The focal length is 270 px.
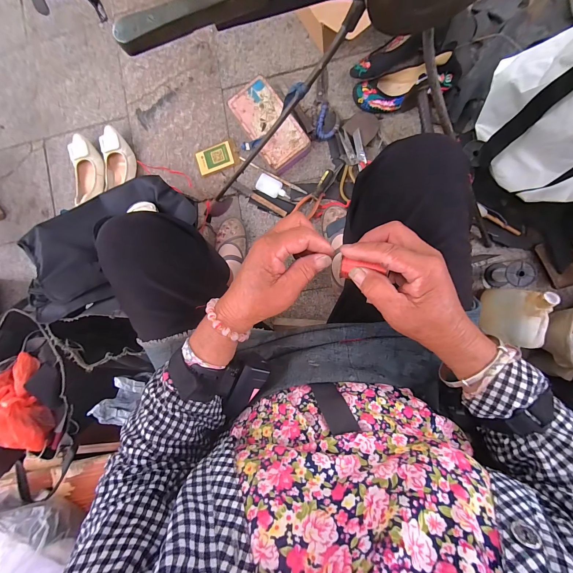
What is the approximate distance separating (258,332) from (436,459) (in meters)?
0.21

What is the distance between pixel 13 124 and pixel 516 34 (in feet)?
4.16

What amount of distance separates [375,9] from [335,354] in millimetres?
372

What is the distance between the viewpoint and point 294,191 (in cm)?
70.2

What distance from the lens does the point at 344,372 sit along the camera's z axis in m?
0.29

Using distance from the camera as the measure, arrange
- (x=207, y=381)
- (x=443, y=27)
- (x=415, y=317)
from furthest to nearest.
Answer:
(x=443, y=27), (x=207, y=381), (x=415, y=317)

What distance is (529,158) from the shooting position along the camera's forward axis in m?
0.54

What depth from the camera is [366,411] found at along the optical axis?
0.830ft

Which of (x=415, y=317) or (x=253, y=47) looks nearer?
(x=415, y=317)

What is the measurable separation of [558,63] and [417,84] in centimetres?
21.2

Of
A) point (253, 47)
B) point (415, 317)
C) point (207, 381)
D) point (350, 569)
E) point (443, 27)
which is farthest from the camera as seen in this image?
point (253, 47)

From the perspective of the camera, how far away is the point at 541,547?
161mm

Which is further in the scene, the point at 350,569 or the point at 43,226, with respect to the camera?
the point at 43,226

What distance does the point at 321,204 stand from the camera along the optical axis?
0.70 metres

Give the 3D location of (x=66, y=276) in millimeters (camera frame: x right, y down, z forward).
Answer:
(-456, -21, 559)

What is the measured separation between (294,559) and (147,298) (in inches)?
10.65

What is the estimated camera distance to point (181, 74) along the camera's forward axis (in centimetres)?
71.3

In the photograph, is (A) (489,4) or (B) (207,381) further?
(A) (489,4)

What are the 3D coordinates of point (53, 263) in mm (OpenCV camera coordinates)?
(-489, -47, 565)

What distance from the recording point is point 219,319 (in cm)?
24.8

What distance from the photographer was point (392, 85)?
25.07 inches

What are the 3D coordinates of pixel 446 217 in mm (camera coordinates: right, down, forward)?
(164, -71, 276)

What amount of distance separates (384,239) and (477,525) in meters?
0.21
